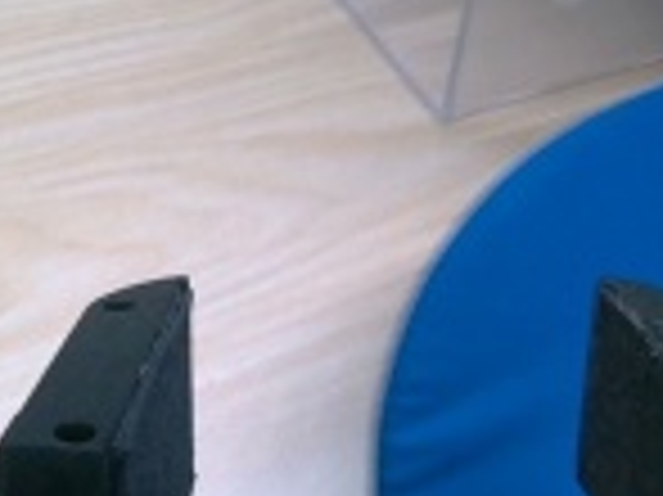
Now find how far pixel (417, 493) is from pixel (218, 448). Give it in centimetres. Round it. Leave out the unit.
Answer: 4
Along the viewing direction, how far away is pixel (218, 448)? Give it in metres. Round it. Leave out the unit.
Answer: 0.17
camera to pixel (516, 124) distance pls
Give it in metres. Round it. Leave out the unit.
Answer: 0.24
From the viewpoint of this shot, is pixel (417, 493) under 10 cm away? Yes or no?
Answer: No
